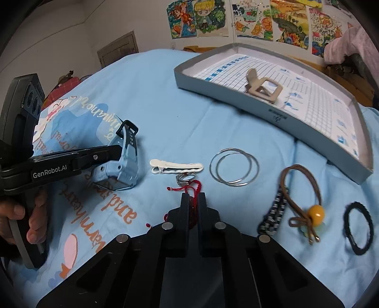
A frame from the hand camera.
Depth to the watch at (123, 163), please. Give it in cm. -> Looks like 12.9 cm.
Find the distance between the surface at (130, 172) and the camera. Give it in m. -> Roughly 0.133 m.
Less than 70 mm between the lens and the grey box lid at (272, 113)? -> no
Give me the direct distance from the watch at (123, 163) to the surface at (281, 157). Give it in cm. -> 16.6 cm or so.
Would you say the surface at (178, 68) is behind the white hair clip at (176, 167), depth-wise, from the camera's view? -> yes
